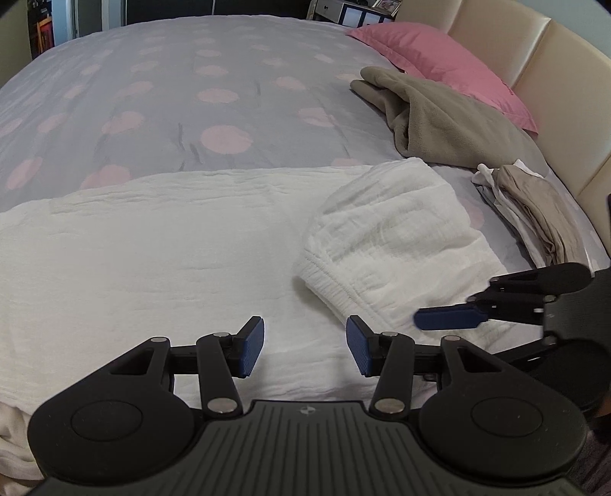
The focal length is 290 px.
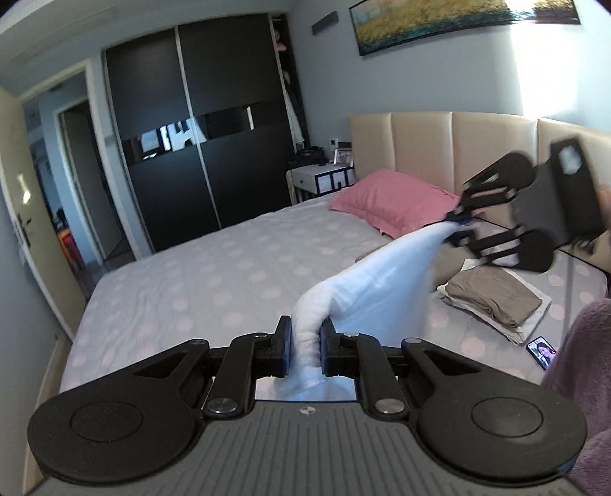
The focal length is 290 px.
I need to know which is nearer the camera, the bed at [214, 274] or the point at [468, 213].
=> the point at [468, 213]
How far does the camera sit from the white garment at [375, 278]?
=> 16.6 centimetres
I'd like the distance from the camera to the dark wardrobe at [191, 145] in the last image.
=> 218.9 centimetres
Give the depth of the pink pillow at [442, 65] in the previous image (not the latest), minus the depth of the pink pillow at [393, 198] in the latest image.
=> -61.2 centimetres
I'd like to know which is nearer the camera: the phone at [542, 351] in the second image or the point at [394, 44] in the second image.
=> the phone at [542, 351] in the second image
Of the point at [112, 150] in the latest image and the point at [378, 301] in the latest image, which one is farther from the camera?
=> the point at [112, 150] in the latest image
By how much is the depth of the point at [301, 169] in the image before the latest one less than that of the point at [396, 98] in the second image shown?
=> 115.7 centimetres
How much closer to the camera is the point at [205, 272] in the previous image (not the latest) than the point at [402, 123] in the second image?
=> 119.9 centimetres
